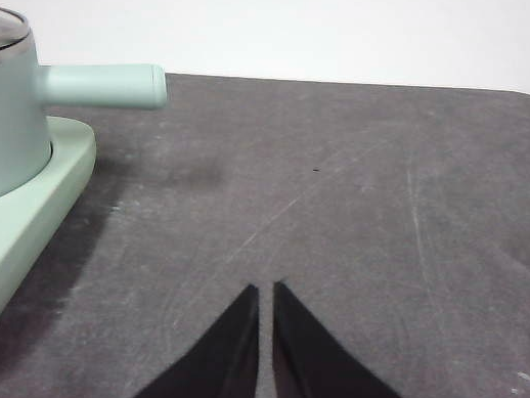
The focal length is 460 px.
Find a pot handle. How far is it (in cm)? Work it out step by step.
Location: (120, 85)
Opposite edges: (39, 86), (165, 86)
Span in pixels = 165 - 39 = 126 px
Physical span: about 8.0 cm
Depth = focal length * physical span / span in pixels = 460 * 8.0 / 126 = 29.2 cm
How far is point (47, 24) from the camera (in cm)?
68.3
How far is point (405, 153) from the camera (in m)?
0.510
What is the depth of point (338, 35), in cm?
68.7
